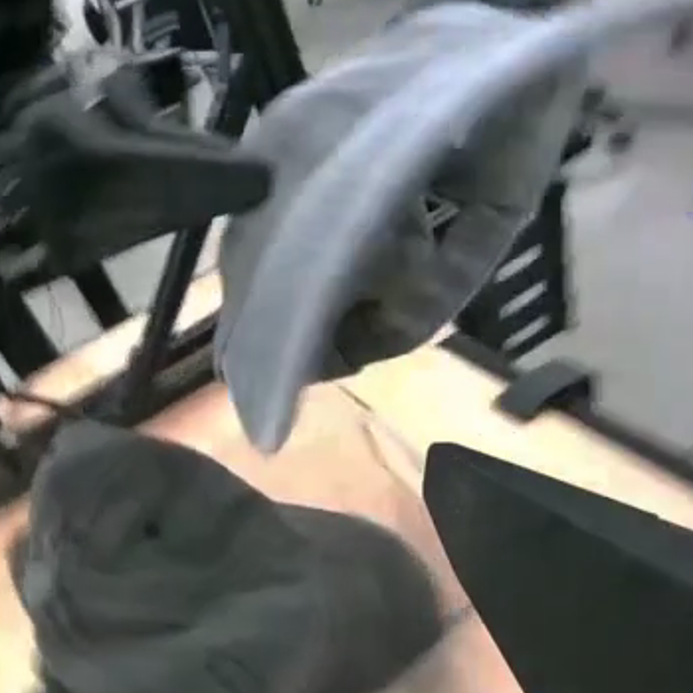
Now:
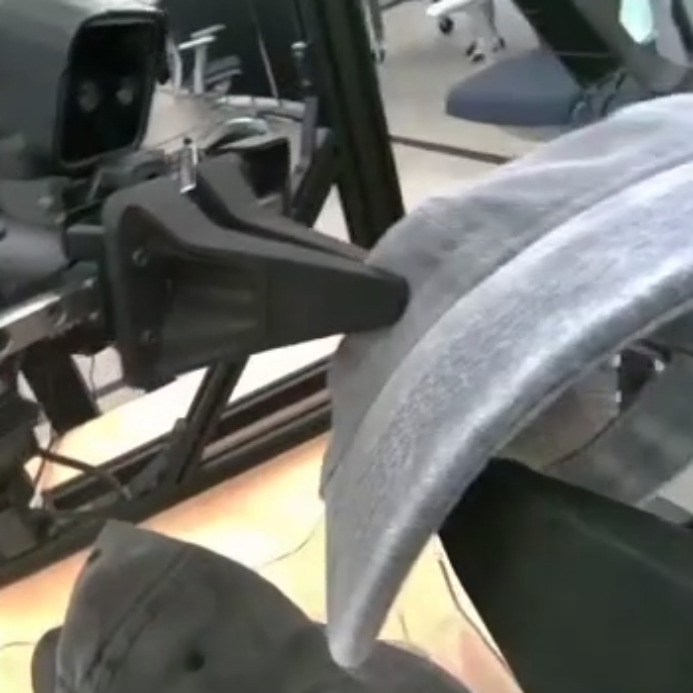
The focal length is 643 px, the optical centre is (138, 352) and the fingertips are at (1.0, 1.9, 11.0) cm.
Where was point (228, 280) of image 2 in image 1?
[132, 176]
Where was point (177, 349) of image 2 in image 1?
[90, 239]
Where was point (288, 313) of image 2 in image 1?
[181, 200]
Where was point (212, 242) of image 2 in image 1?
[115, 144]
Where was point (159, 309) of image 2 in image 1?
[74, 206]
